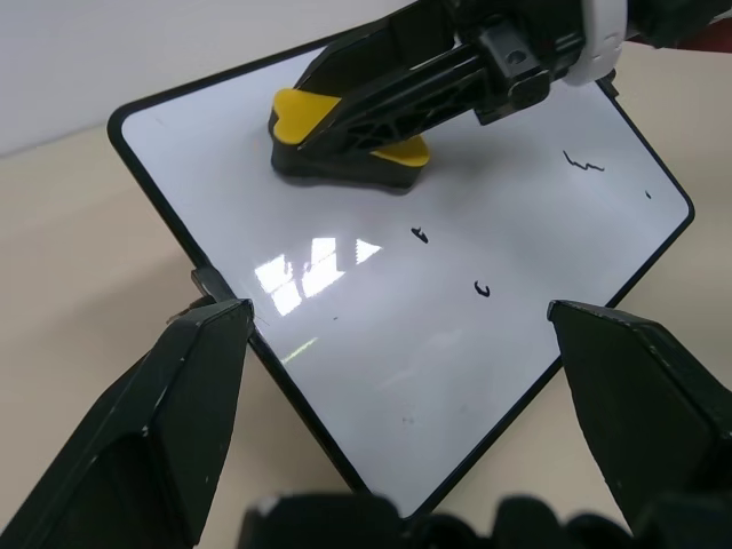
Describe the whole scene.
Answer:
A small whiteboard with a black frame lies on a beige surface, with a few dark marks left on it. A black robotic gripper reaches in from the top and holds a black and yellow eraser against the board. The dark fingers of the gripper carrying the camera show at the lower left and right.
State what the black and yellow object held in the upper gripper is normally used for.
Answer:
Wiping marks off a whiteboard.
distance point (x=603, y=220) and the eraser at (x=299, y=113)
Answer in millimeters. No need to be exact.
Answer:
172 mm.
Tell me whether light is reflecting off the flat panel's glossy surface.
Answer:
Yes, bright patches of light are reflecting off it.
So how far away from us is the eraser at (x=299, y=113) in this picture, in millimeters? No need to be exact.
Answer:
177 mm.
